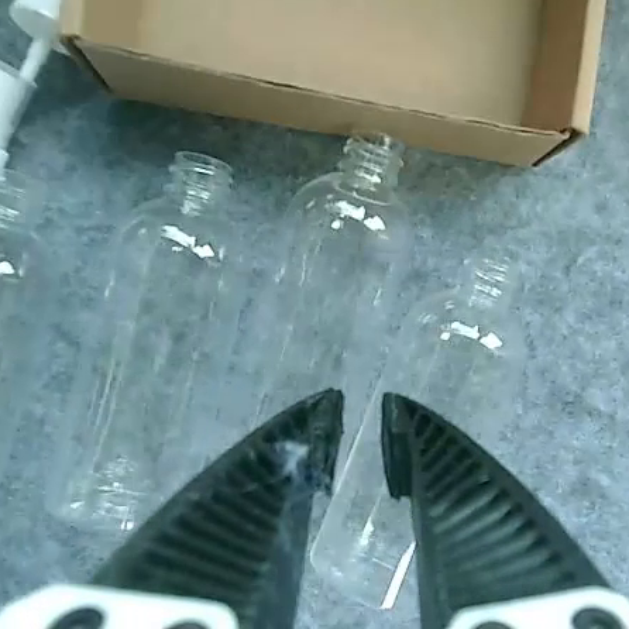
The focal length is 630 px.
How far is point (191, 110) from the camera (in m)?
0.22
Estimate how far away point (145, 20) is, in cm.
21.7
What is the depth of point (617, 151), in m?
0.24
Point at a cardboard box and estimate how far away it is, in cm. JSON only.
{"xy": [450, 51], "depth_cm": 23.1}
